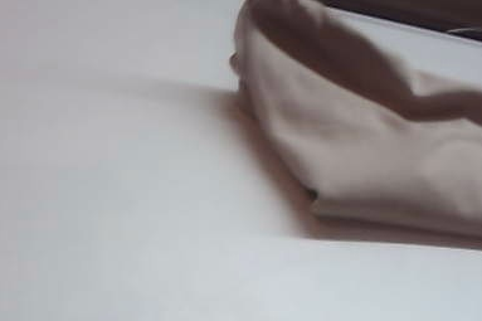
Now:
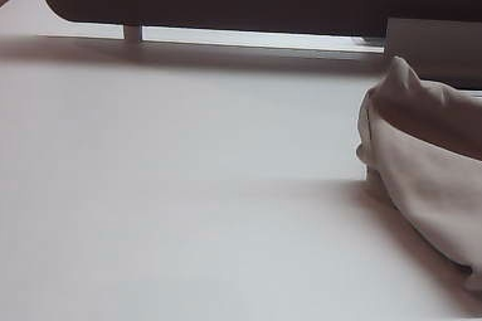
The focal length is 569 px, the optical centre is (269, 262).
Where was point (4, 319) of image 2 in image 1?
out of view
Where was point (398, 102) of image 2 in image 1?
[275, 16]
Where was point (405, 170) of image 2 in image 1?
[273, 88]
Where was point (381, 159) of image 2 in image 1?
[252, 73]
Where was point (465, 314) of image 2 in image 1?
[307, 235]
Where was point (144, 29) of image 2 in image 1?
out of view
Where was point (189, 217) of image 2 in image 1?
[42, 105]
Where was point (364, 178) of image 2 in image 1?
[235, 89]
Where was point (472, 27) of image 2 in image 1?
out of view
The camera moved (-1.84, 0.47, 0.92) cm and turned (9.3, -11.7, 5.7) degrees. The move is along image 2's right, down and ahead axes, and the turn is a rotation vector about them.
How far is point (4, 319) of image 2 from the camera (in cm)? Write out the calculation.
Same point in image 1: out of view, so can't triangulate
Depth by eye ~ 30.5 cm
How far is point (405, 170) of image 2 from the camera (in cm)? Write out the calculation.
Same point in image 1: (273, 88)
Lens distortion: small
With the camera's turn undone = (273, 88) rotated by (-9.3, 11.7, -5.7) degrees = (376, 178)
Disparity in x = 376 - 405 = -29 px
Pixels from centre = 376 - 269 = 107 px
Depth = (focal length * move right - pixels from centre * move ahead) / disparity = (569 * (-1.84) - 107 * 0.92) / (-29) = (-1046.96 - 98.44) / (-29) = -1145.4 / (-29) = 39.5 cm
